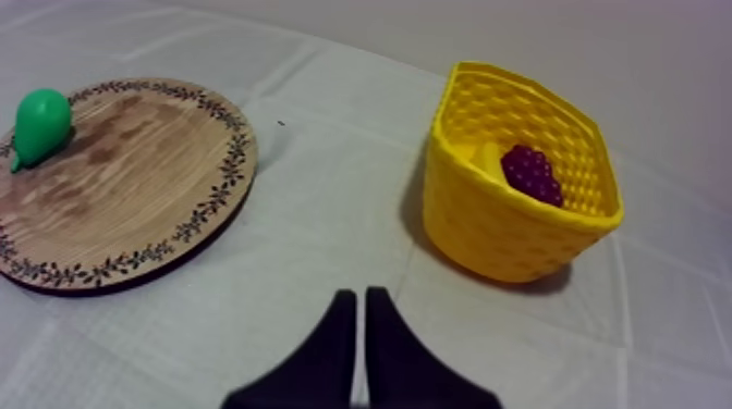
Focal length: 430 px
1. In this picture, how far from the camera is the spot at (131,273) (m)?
Around 0.272 m
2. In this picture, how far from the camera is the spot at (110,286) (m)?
Around 0.269 m
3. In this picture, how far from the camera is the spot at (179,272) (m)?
Around 0.296 m
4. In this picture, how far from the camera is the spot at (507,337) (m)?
Around 0.321 m
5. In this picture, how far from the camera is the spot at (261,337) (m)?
Around 0.278 m
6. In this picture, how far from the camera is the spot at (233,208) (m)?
Around 0.337 m
